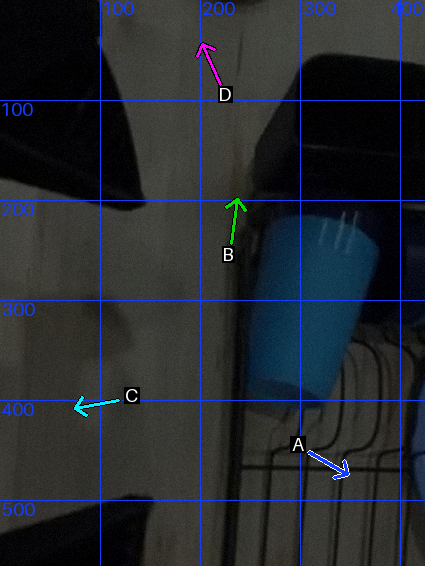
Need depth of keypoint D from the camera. Approximately 48.3 centimeters
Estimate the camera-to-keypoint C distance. Approximately 43.6 centimeters
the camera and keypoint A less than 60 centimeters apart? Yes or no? Yes
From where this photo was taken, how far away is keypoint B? Approximately 47.5 centimeters
